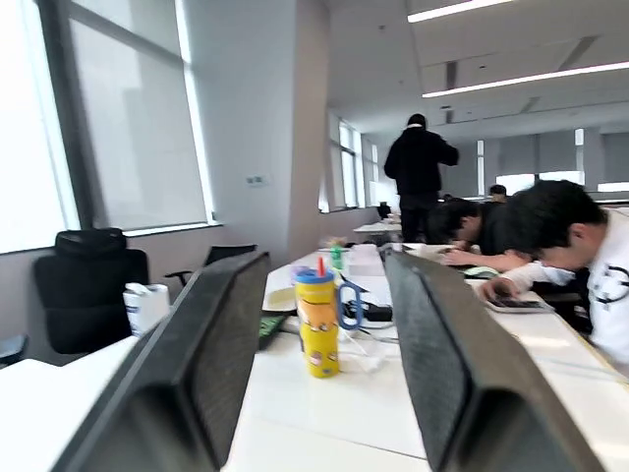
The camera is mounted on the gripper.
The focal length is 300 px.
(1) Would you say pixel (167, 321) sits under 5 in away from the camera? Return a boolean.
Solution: True
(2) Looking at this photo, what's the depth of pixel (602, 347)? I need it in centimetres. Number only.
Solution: 64.9
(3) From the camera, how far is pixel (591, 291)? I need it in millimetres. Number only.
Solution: 695
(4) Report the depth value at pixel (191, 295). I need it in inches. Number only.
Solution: 2.6
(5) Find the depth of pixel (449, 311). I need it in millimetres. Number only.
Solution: 63
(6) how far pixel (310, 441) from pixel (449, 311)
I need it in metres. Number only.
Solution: 0.464
